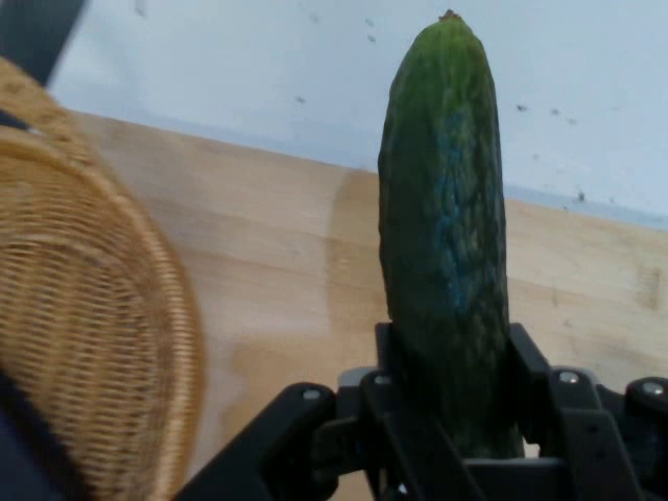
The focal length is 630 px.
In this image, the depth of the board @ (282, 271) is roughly 383 mm.
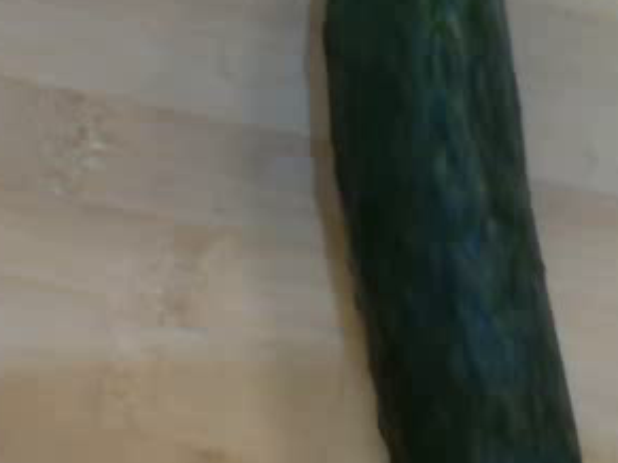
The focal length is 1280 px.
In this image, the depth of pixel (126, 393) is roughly 293 mm.
